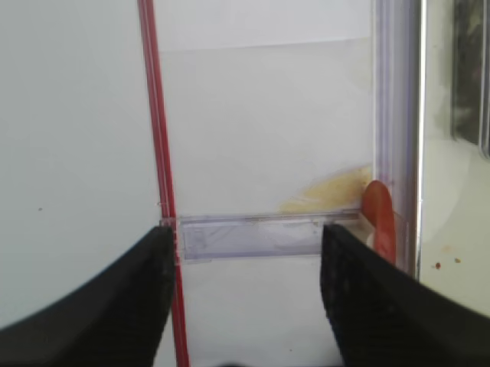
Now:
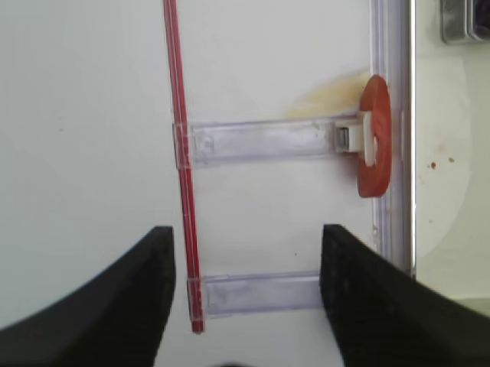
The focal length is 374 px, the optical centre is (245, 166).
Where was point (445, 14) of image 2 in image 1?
[456, 109]
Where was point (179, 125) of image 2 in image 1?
[167, 220]
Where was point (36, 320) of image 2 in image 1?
on the gripper
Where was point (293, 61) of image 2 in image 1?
[290, 155]
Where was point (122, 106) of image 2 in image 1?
[106, 200]
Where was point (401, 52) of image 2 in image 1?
[407, 148]
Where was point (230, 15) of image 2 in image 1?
[222, 107]
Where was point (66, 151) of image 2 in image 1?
[46, 246]
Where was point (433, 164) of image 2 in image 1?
[438, 264]
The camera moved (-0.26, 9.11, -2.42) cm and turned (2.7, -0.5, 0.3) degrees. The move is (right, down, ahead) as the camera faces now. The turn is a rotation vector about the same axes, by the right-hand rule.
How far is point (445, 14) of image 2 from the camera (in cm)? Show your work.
In image 1: (456, 109)
Lens distortion: small
With the camera's turn undone = (456, 109) rotated by (-2.7, 0.5, -0.3) degrees = (459, 126)
Shift in y = 126 - 14 = 112 px
Pixels from centre = 126 - 166 = -40 px
Depth = (focal length * move down - pixels from centre * move ahead) / shift = (374 * 9.11 - (-40) * (-2.42)) / 112 = (3407.14 - 96.8) / 112 = 3310.34 / 112 = 29.6 cm
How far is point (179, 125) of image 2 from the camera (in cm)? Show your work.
In image 1: (167, 220)
Lens distortion: small
With the camera's turn undone = (167, 220) rotated by (-2.7, 0.5, -0.3) degrees = (170, 238)
Shift in y = 238 - 125 = 113 px
Pixels from centre = 238 - 166 = 72 px
Depth = (focal length * move down - pixels from centre * move ahead) / shift = (374 * 9.11 - 72 * (-2.42)) / 113 = (3407.14 - (-174.24)) / 113 = 3581.38 / 113 = 31.7 cm
